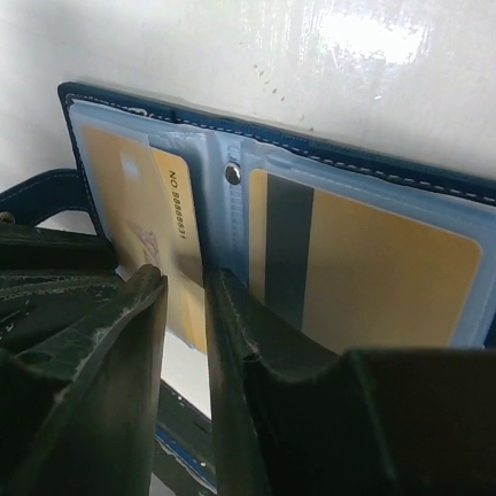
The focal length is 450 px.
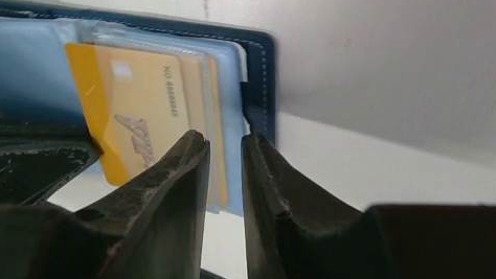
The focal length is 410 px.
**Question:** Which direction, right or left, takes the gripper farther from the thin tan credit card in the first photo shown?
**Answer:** left

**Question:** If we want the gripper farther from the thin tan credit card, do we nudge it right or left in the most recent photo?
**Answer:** right

